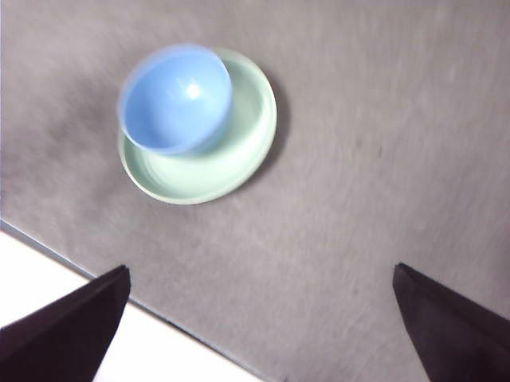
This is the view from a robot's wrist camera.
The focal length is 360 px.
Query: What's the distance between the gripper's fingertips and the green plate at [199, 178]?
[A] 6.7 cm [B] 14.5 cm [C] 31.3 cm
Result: C
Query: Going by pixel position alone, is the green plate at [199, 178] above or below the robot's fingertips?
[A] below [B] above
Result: B
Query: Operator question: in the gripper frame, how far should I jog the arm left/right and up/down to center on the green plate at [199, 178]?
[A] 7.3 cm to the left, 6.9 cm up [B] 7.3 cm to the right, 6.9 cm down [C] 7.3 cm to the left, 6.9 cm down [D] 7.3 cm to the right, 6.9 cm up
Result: C
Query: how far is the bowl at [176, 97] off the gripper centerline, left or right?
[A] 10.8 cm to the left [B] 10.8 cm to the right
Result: A
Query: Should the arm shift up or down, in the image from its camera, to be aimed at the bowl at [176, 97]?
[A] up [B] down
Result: A
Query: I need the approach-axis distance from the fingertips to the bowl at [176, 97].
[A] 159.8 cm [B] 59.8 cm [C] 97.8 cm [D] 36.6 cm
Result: D
